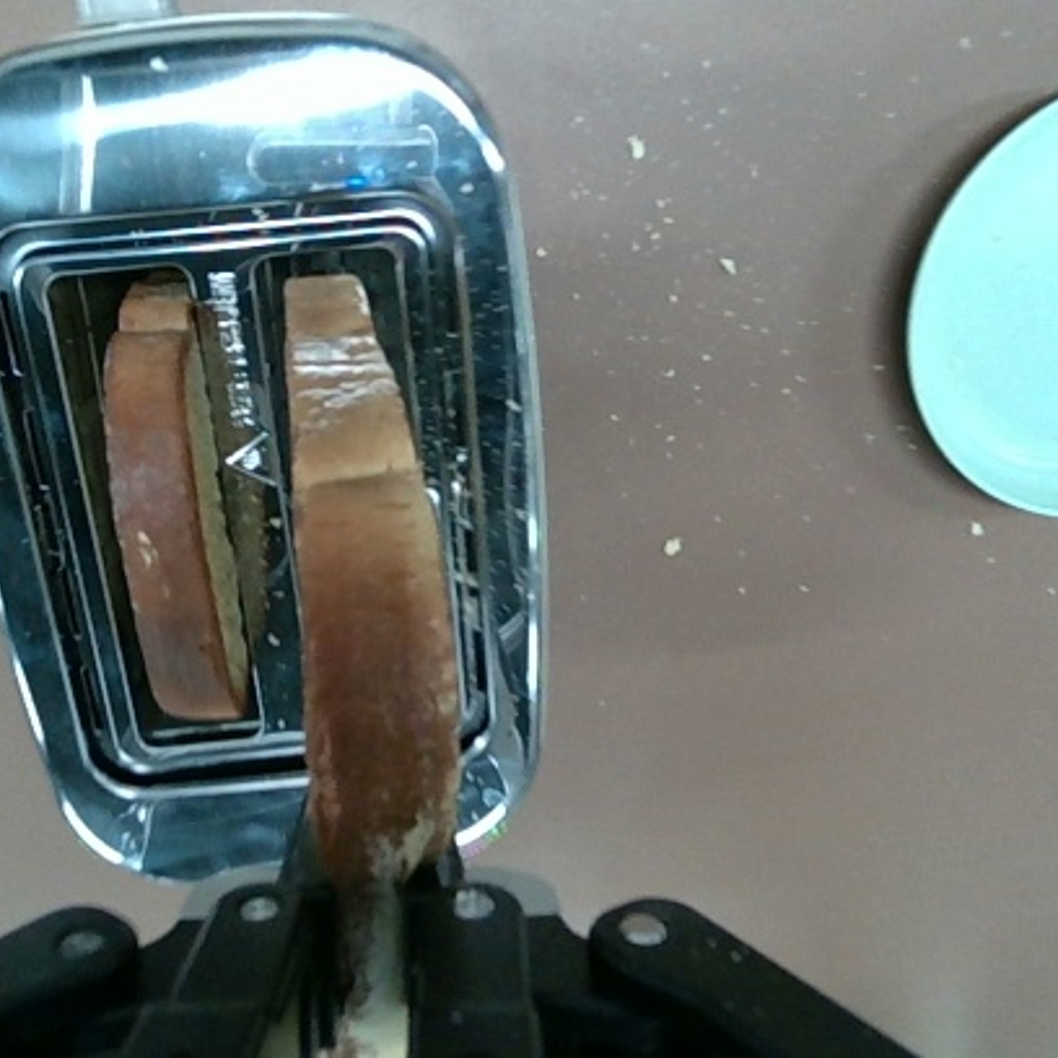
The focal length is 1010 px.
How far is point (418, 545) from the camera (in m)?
0.117
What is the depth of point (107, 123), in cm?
23.2
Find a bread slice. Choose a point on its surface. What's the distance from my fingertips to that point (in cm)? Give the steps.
Where the fingertips would meet: pixel (380, 826), depth ≈ 16.4 cm
Bread slice: pixel (156, 411), depth ≈ 21.8 cm
Forward = object depth - fingertip depth = 21.8 - 16.4 = 5.4 cm
Right of the fingertips ≈ -5.2 cm
Down from the fingertips ≈ -7.0 cm
Total distance = sqrt(forward^2 + right^2 + down^2) = sqrt(5.4^2 + (-5.2)^2 + (-7.0)^2) = 10.3 cm
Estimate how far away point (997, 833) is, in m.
0.545
